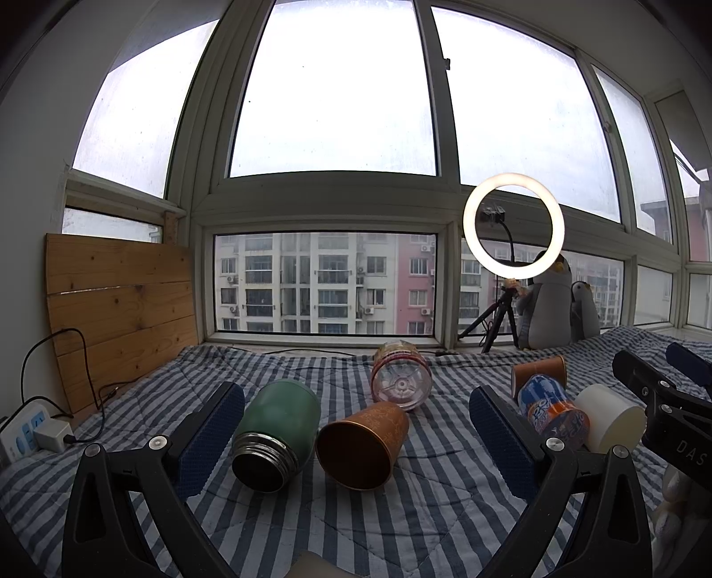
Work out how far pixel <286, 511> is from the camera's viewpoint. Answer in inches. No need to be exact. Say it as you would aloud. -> seven inches
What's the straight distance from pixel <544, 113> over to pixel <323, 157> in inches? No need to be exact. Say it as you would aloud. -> thirty-five inches
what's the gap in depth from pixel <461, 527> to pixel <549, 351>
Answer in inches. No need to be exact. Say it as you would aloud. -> sixteen inches
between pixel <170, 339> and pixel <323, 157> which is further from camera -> pixel <323, 157>
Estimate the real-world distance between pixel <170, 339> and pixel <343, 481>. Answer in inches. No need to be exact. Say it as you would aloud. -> twenty-one inches
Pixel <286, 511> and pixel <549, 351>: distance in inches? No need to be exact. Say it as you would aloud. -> twenty-six inches
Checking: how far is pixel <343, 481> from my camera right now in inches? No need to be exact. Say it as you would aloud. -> eight inches
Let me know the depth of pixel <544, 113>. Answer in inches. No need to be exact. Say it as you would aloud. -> twenty-seven inches
